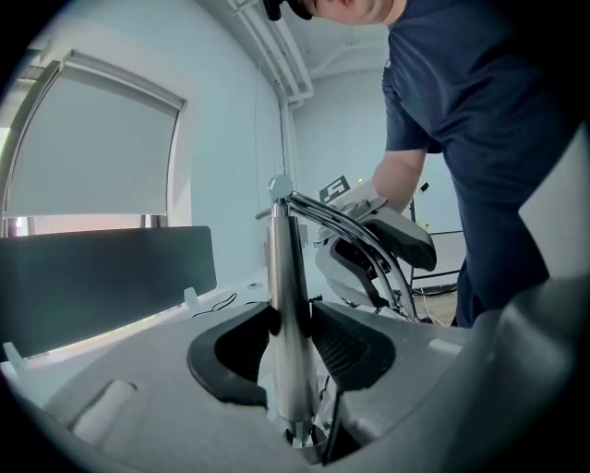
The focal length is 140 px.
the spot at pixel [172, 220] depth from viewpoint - 53 centimetres.
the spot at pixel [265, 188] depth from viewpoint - 107 centimetres.
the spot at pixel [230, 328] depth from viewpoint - 6 centimetres.
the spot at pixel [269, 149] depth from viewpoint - 117 centimetres.
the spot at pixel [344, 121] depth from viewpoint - 146 centimetres.
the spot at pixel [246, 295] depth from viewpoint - 46 centimetres.
